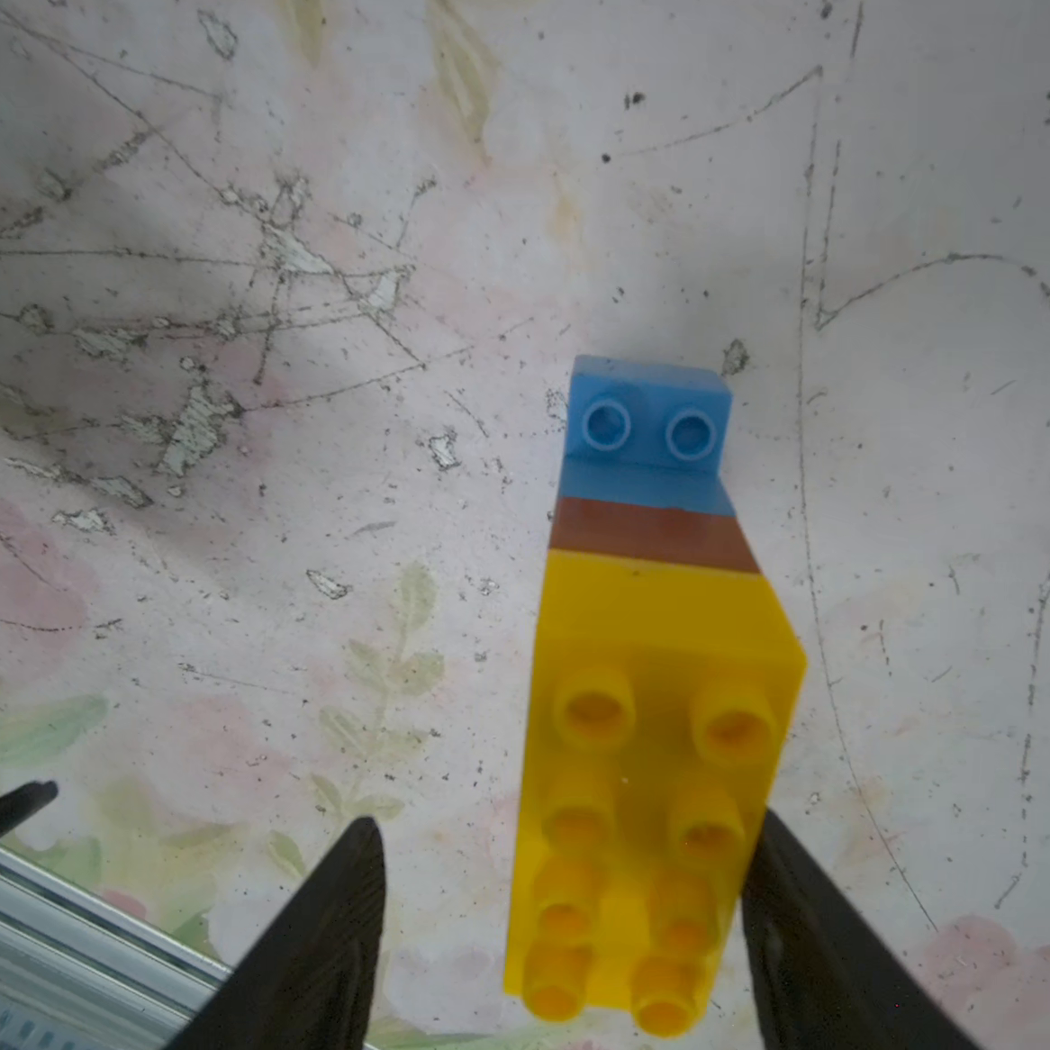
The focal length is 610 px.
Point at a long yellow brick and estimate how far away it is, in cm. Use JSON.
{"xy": [655, 726], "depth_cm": 7.9}
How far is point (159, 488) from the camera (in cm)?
19.7
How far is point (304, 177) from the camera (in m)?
0.16
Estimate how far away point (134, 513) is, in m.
0.20
